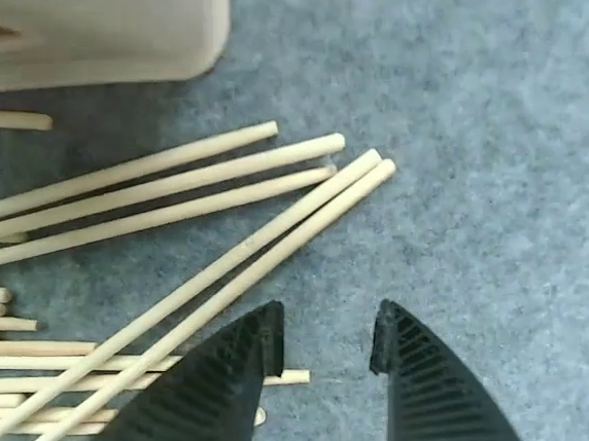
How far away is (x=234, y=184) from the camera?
0.158 metres

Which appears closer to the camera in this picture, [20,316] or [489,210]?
[489,210]

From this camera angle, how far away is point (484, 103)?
0.466ft

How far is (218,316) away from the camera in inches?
6.63

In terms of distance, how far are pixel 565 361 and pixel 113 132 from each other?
0.563ft

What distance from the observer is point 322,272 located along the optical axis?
0.521 ft

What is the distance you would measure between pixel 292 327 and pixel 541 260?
0.086 m

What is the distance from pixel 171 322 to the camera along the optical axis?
17.0 cm

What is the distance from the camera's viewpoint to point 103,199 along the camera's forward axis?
0.526ft

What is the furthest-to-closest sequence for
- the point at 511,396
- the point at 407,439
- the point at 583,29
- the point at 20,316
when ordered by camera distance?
1. the point at 20,316
2. the point at 511,396
3. the point at 583,29
4. the point at 407,439

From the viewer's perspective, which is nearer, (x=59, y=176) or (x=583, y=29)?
(x=583, y=29)

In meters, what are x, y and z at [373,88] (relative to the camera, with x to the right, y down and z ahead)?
(0.025, -0.042, 0.147)

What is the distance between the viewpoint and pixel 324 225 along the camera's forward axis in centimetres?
15.3

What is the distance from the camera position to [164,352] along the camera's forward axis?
0.551ft

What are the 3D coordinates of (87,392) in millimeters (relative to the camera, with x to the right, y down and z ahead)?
(-79, 66, 180)

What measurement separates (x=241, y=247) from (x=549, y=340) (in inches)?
4.24

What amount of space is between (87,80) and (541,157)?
148 millimetres

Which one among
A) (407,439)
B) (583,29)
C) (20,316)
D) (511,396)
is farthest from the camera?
(20,316)

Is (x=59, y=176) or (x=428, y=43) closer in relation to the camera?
(x=428, y=43)

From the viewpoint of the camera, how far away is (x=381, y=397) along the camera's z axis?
16.4 centimetres

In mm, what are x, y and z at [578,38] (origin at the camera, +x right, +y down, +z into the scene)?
(84, -54, 135)
